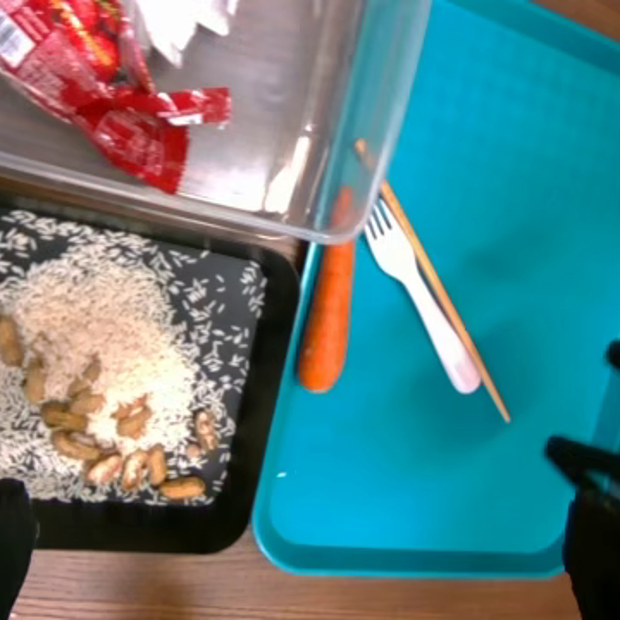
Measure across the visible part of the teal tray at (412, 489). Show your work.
Real size ~ 41.7 cm
Edges: (386, 574), (600, 38)
Size in the image = sqrt((600 - 386)**2 + (574 - 38)**2) = 577 px
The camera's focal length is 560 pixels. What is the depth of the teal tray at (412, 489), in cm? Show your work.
Distance = focal length * real size / size in the image = 560 * 41.7 / 577 = 40.5 cm
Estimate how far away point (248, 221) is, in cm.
24.0
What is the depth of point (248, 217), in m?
0.241
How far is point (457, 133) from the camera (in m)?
0.384
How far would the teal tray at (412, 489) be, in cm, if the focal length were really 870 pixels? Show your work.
Distance = focal length * real size / size in the image = 870 * 41.7 / 577 = 62.9 cm
